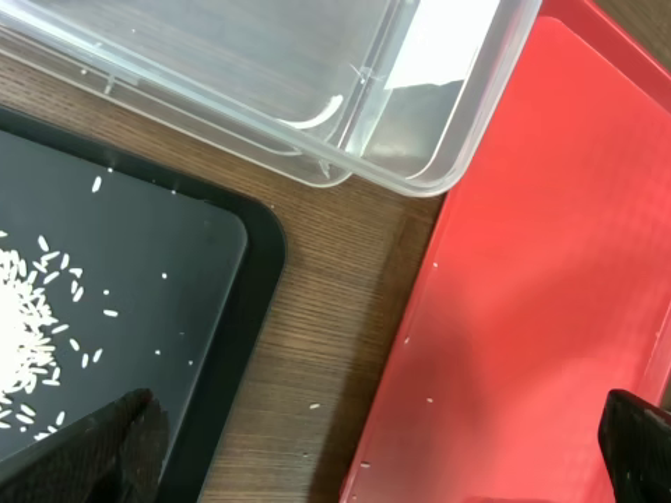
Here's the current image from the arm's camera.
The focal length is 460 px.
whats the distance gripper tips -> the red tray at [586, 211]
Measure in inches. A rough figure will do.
12 inches
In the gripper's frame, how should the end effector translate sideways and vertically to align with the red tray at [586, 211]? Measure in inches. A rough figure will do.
right 6 inches, down 2 inches
